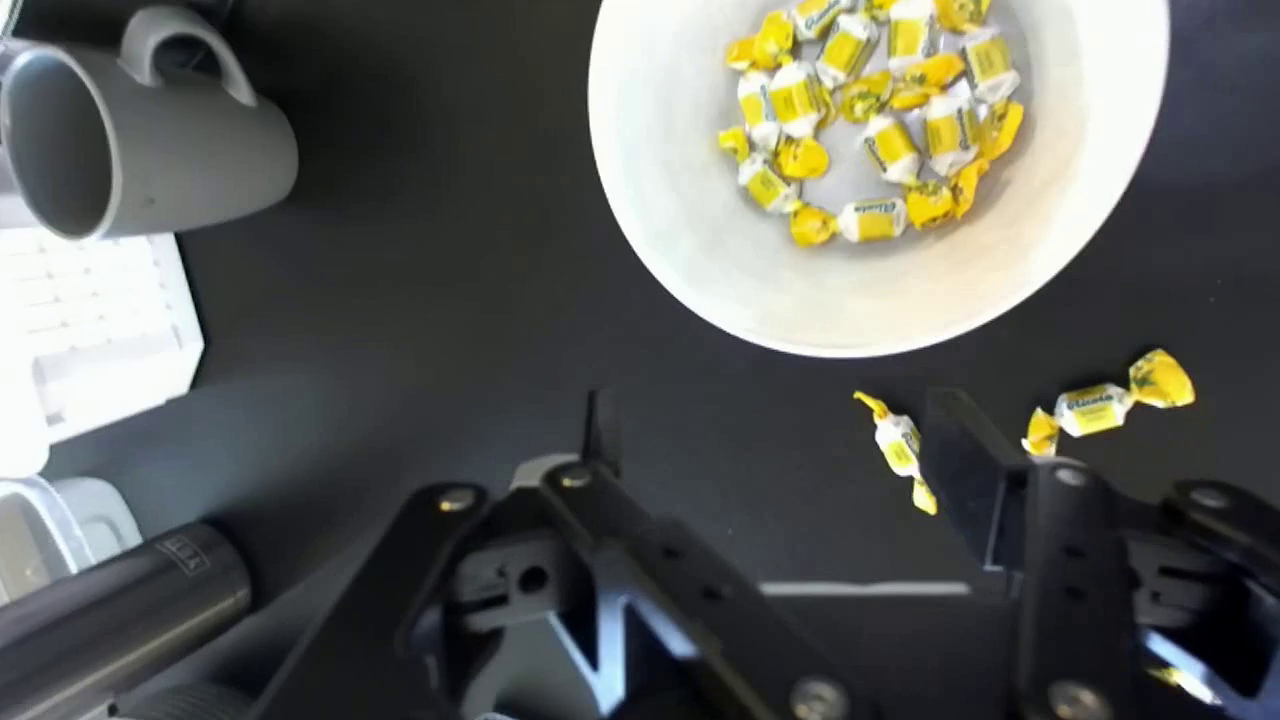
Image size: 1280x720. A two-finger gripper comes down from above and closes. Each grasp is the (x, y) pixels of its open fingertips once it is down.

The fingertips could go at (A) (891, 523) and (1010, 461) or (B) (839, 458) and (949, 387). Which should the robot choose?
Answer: B

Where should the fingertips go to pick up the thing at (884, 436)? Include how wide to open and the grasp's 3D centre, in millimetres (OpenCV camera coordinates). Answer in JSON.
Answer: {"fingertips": [[854, 438], [934, 408]], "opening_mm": 35, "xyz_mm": [103, 26, 304]}

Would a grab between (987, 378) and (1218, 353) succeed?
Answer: No

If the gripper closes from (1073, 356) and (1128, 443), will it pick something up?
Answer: Yes

